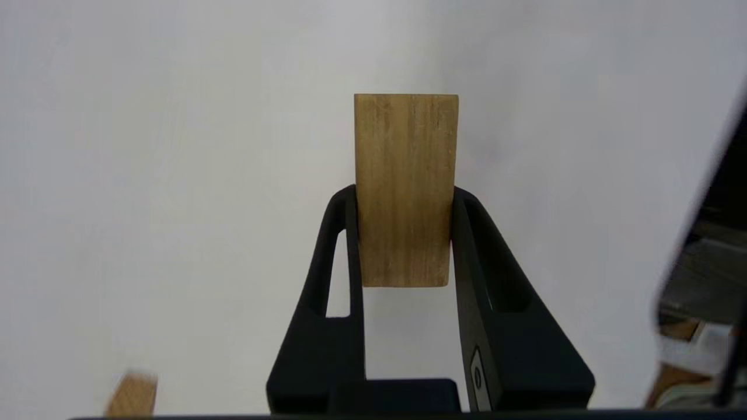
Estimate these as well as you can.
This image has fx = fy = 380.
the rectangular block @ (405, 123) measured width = 1.1 in
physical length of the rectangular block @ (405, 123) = 2.3 in
